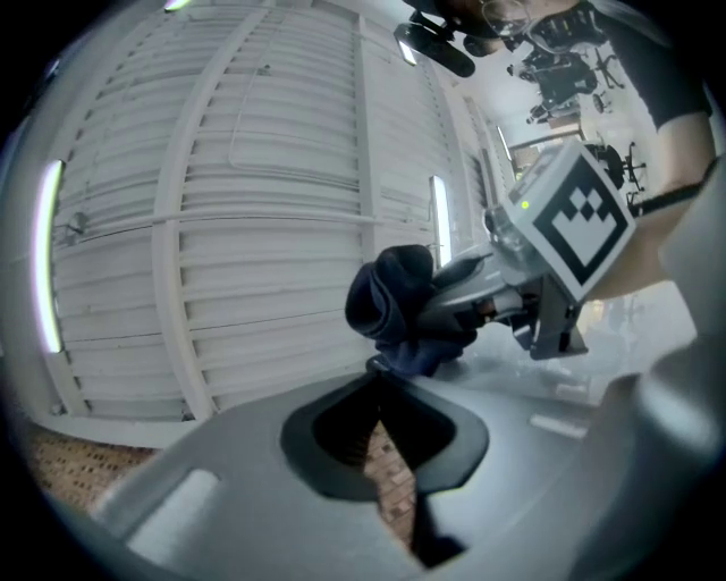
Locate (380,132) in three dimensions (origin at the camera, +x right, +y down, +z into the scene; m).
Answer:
(0.106, -1.567, 1.328)

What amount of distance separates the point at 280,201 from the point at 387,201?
89.0 centimetres

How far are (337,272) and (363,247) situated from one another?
277 millimetres

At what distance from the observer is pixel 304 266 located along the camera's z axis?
113.2 cm

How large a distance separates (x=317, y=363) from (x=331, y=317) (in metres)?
0.38

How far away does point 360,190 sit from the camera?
1239 mm

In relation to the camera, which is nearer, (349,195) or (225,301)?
(225,301)

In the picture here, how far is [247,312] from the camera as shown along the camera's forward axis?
0.95m

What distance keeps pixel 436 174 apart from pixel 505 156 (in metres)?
3.60

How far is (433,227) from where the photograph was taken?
1.28 meters

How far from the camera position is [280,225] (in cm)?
102.1

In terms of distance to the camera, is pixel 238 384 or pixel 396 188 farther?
pixel 396 188

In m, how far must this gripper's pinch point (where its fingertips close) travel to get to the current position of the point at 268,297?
1.13

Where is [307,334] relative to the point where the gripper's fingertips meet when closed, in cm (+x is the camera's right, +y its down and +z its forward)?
(-45.3, 25.6, 106.7)

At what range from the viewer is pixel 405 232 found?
5.122 ft

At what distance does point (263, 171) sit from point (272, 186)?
0.412 feet

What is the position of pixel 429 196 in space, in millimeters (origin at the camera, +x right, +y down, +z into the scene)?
(667, -1061, 1728)

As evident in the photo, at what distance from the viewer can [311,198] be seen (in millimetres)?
1103

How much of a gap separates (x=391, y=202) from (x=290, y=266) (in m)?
1.04

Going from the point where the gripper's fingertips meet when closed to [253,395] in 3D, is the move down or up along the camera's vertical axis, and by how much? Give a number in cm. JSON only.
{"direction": "down", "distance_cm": 68.8}

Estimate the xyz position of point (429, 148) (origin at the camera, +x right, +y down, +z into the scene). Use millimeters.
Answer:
(741, -1788, 1709)

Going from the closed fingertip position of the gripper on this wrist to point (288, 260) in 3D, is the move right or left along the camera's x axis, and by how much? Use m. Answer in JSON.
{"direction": "left", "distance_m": 0.548}

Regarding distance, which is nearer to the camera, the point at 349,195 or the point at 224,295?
the point at 224,295

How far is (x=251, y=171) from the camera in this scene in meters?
0.86

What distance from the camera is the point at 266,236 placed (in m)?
0.98
